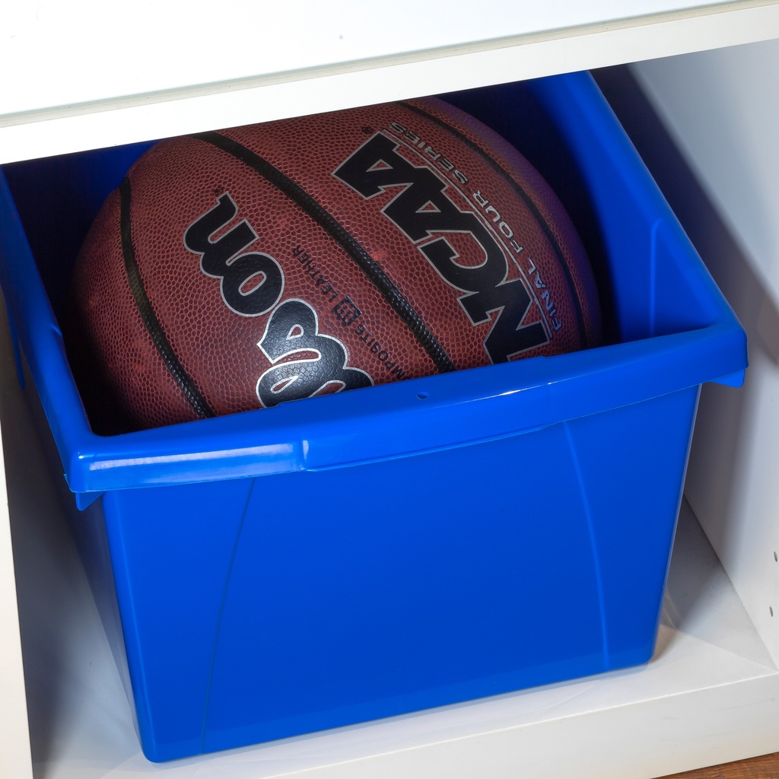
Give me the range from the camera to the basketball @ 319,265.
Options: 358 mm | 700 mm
700 mm

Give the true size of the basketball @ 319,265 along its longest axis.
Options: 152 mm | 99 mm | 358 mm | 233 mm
233 mm

